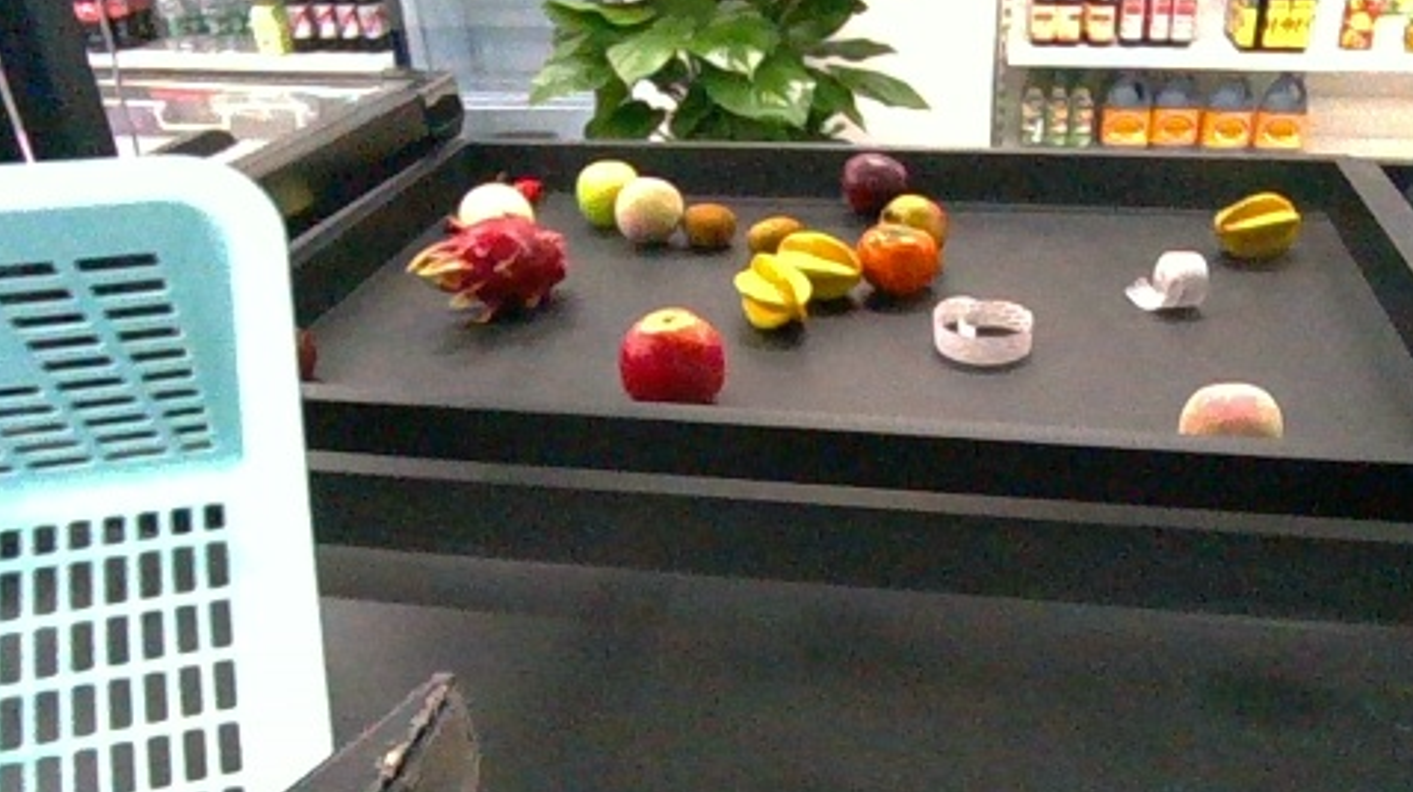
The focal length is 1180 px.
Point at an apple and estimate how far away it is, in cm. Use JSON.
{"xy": [675, 353], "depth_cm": 103.8}
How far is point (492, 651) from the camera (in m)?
0.77
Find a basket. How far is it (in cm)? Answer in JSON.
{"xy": [93, 577], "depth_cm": 46.1}
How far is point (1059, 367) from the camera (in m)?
1.12
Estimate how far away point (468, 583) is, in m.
0.83
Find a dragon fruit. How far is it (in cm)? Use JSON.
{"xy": [492, 264], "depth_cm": 120.8}
